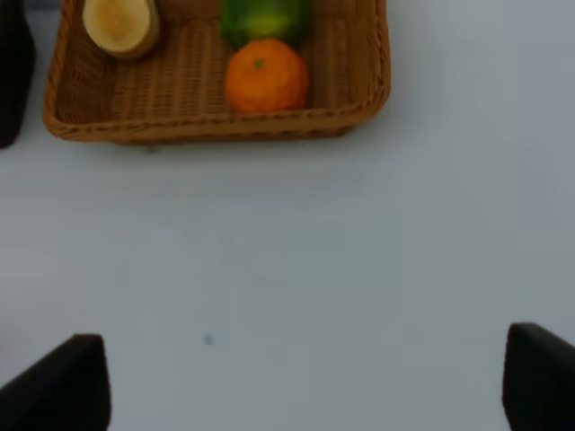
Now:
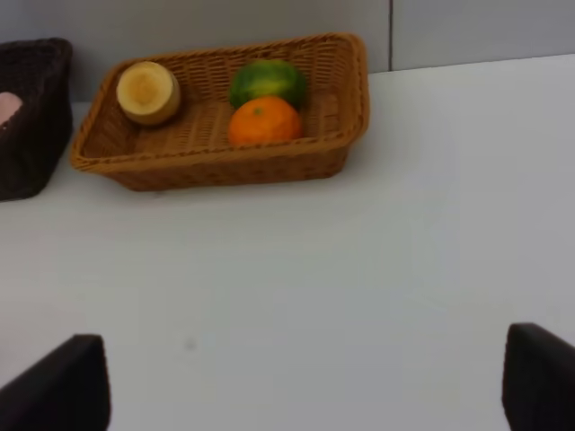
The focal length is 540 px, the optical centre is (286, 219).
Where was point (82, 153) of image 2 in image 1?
[58, 116]
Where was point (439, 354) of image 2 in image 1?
[456, 361]
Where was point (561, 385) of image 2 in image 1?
on the gripper
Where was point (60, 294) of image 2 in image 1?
[54, 276]
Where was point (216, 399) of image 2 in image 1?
[233, 404]
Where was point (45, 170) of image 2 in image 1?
[12, 118]
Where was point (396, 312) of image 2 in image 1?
[413, 310]
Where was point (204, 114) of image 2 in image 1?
[190, 42]
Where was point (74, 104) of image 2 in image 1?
[30, 16]
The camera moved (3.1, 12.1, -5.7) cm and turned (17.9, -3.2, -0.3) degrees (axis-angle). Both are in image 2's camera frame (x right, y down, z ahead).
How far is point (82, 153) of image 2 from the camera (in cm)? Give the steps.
Same point in image 1: (58, 116)
Lens distortion: small
Without the rotation = (58, 116) rotated by (-17.9, 3.2, 0.3) degrees = (95, 286)
Shift in y = 286 - 153 = 133 px
Pixels from centre = 286 - 219 = 67 px
Depth = (focal length × move down - pixels from centre × move ahead) / shift = (540 × 12.1 - 67 × (-5.7)) / 133 = (6534 - (-381.9)) / 133 = 6915.9 / 133 = 52.0 cm
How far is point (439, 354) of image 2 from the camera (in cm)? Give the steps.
Same point in image 1: (456, 361)
Lens distortion: small
Without the rotation = (456, 361) rotated by (-17.9, 3.2, 0.3) degrees = (517, 572)
Shift in y = 572 - 354 = 218 px
Pixels from centre = 572 - 219 = 353 px
Depth = (focal length × move down - pixels from centre × move ahead) / shift = (540 × 12.1 - 353 × (-5.7)) / 218 = (6534 - (-2012.1)) / 218 = 8546.1 / 218 = 39.2 cm
